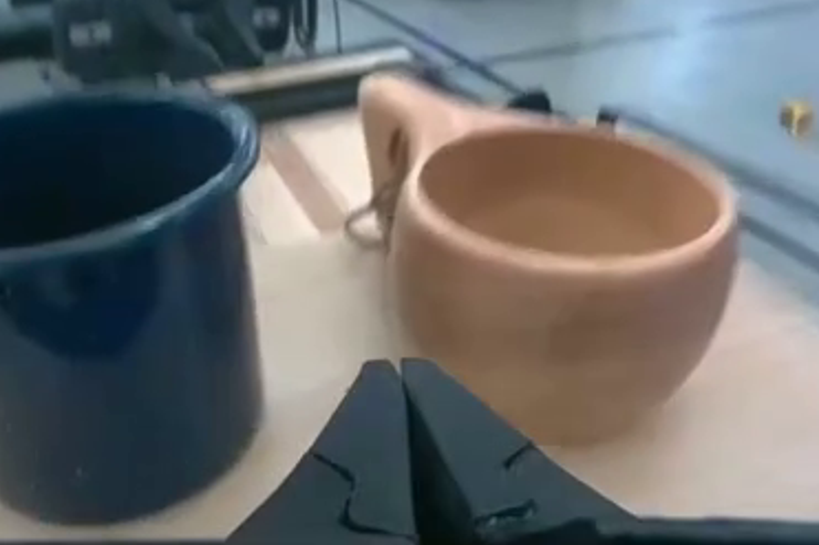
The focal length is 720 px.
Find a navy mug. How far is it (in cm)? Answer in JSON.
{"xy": [45, 219], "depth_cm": 22.2}
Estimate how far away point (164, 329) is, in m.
0.165
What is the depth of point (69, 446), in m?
0.171
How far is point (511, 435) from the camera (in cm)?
7.8
